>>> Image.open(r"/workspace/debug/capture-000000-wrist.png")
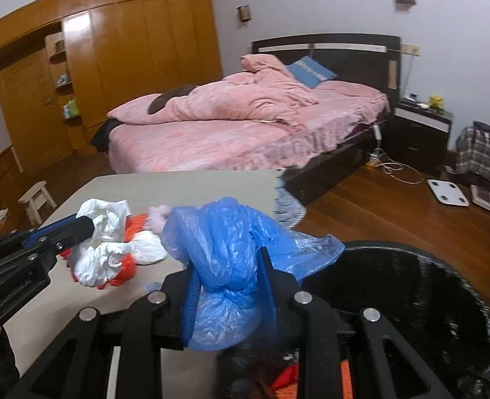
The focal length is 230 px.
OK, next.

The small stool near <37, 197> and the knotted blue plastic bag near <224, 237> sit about 84 inches from each other.
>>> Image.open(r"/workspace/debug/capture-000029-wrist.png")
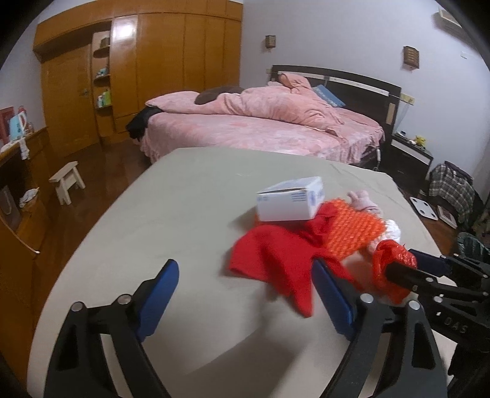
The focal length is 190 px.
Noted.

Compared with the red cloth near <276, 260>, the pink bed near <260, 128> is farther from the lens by 25 inches.
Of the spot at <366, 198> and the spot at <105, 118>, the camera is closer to the spot at <366, 198>.
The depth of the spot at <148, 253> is 7 inches.
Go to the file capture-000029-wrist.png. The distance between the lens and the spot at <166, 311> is 5 inches.
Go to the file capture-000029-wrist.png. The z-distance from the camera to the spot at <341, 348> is 4 inches.
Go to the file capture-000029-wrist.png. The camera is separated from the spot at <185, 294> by 6 inches.
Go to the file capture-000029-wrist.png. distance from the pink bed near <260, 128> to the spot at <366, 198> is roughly 26 inches
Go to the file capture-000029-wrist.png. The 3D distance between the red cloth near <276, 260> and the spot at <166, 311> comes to 4 inches.
